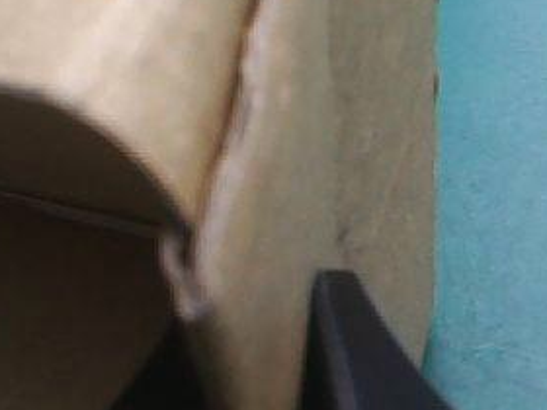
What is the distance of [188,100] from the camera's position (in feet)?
0.251

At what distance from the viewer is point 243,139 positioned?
0.268 feet

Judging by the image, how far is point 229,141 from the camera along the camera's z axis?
0.267ft

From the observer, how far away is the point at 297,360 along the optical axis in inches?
4.02

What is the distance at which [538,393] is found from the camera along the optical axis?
0.252 metres

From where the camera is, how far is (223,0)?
0.082m

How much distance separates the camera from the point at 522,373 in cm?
25.5

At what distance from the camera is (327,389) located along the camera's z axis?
3.68 inches

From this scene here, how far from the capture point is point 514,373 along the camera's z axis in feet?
0.838
